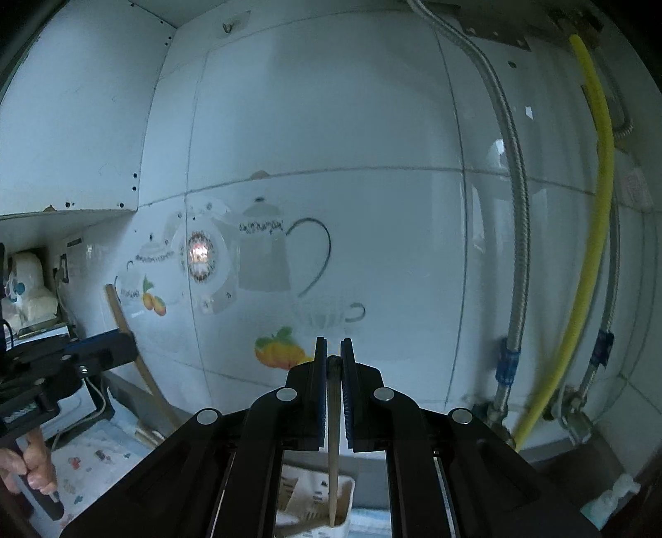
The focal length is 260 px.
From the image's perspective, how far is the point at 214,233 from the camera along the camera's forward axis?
28.2 centimetres

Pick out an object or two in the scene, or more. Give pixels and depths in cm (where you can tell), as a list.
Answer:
- patterned cloth (95, 455)
- basket (348, 497): 20.7 cm
- soap bottle (608, 501)
- yellow hose (596, 215)

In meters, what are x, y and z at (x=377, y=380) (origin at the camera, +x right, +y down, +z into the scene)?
(0.018, 0.038, 0.091)

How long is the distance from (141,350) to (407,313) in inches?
17.91

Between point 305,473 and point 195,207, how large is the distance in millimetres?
358

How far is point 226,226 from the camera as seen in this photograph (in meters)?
0.28

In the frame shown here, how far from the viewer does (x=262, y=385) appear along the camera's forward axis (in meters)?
0.30

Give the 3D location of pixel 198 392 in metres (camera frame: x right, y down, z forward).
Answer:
(-0.210, 0.178, 0.342)

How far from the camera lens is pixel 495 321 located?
22.2cm

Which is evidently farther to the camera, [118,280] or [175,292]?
[118,280]

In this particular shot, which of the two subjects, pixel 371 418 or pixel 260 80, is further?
pixel 260 80

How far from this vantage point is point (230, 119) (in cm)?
25.4

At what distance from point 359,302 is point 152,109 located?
1.518ft

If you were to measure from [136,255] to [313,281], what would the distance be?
310 mm

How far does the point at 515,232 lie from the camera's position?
171 mm

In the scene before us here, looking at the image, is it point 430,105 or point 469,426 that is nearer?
point 469,426

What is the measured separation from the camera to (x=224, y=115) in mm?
255

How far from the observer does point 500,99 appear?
136mm
